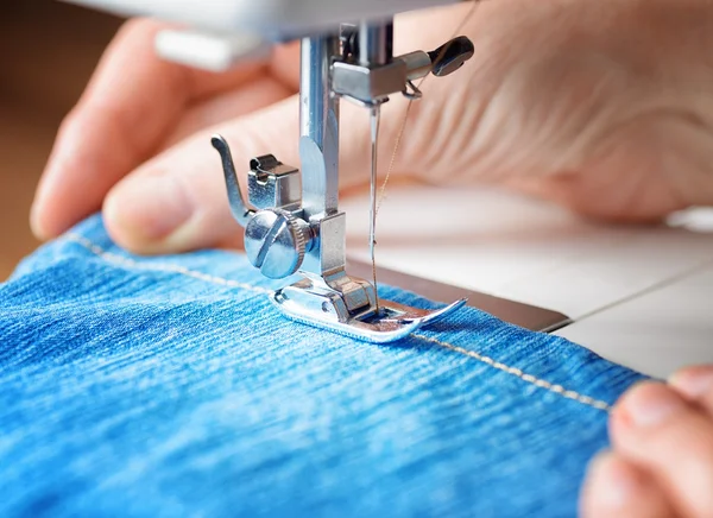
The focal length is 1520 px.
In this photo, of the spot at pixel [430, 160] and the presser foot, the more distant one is the spot at pixel [430, 160].
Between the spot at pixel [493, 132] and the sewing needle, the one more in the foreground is the sewing needle.
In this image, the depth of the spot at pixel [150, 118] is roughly 36.1 centimetres.
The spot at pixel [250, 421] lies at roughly 22.3 centimetres from the camera.
